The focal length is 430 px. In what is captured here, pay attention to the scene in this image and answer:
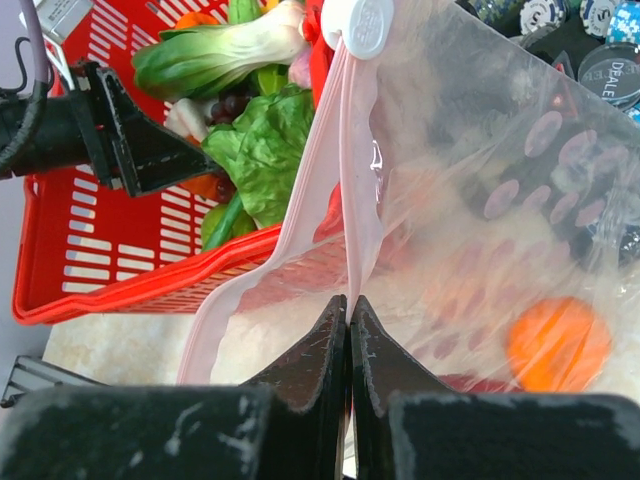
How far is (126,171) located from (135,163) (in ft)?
0.04

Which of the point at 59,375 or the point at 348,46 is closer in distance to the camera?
the point at 348,46

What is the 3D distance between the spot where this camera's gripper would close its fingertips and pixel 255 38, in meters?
0.37

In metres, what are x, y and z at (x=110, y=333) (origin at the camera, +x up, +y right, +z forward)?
(-0.143, -0.317, 0.688)

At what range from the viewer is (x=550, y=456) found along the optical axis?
0.03m

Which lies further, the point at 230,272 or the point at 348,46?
the point at 230,272

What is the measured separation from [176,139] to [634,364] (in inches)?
17.05

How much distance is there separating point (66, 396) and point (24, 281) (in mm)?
423

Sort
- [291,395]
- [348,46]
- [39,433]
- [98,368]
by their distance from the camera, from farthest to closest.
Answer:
[98,368], [348,46], [291,395], [39,433]

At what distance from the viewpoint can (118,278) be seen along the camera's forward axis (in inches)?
18.15

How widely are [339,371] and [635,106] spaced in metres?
0.39

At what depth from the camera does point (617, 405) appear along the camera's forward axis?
1.21 inches

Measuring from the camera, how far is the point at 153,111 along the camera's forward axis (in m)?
0.56

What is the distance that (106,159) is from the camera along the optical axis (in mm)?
354

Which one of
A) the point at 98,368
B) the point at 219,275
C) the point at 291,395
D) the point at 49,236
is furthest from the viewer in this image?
the point at 98,368

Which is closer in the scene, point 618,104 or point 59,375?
point 618,104

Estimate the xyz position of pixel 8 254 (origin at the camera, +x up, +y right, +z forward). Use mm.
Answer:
(-24, -508, 754)

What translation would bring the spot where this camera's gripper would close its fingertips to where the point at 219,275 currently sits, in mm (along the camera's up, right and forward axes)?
(-3, -79, 160)

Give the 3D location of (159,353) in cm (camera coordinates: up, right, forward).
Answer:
(-15.8, -22.2, 62.3)

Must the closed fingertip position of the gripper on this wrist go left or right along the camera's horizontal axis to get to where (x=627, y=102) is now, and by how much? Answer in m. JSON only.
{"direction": "right", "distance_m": 0.251}

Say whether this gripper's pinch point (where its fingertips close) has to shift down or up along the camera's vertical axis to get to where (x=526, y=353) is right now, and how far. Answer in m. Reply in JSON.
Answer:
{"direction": "down", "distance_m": 0.061}

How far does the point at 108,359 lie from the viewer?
67.4 cm

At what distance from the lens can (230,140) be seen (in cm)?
33.6

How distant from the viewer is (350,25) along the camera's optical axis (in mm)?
100

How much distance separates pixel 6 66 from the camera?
72.9 centimetres

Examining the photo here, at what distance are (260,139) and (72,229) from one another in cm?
22.7

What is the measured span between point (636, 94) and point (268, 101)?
1.006 ft
